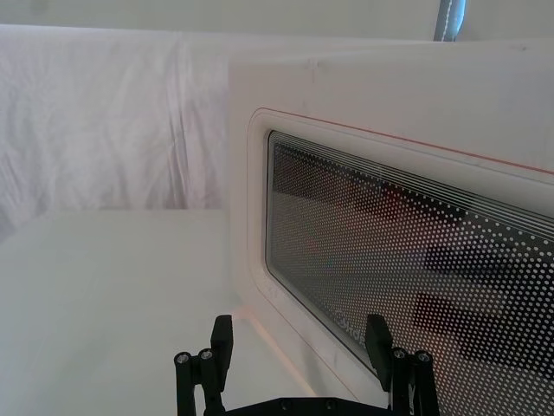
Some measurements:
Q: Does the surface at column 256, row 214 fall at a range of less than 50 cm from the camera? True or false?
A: true
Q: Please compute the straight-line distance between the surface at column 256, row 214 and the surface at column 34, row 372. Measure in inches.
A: Just about 9.4 in.
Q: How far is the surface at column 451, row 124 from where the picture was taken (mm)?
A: I'd estimate 138 mm.
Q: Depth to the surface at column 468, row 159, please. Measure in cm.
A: That's 14.5 cm.
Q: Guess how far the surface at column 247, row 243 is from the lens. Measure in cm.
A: Around 33.3 cm.
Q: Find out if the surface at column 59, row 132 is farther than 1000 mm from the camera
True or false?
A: false
